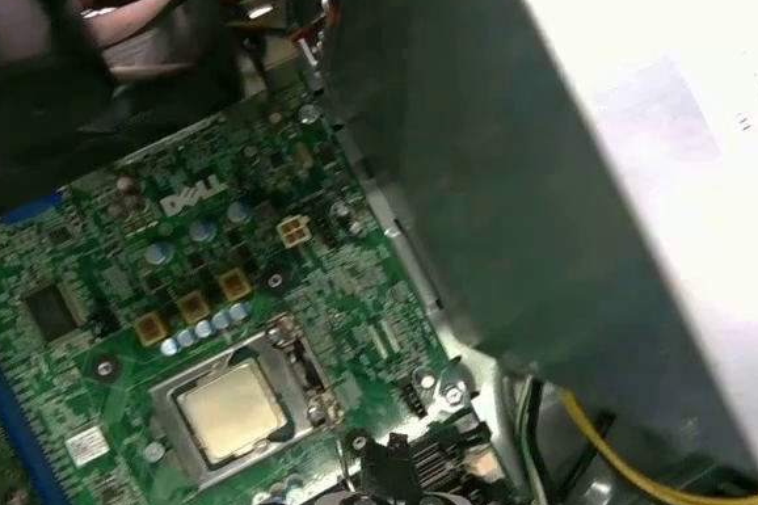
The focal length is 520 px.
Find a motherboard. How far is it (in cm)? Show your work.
Pixel: (192, 322)
Opposite edges: (7, 428), (387, 239)
Span in the image = √((387 - 7)² + (428 - 239)²) = 424 px
Physical span ≈ 16.3 cm
Depth = focal length · physical span / span in the image = 520 · 16.3 / 424 = 20.0 cm
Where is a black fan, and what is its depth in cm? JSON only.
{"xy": [39, 93], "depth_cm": 10.9}
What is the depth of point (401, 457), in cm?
13.8
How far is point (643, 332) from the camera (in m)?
0.092
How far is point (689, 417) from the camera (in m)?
0.092
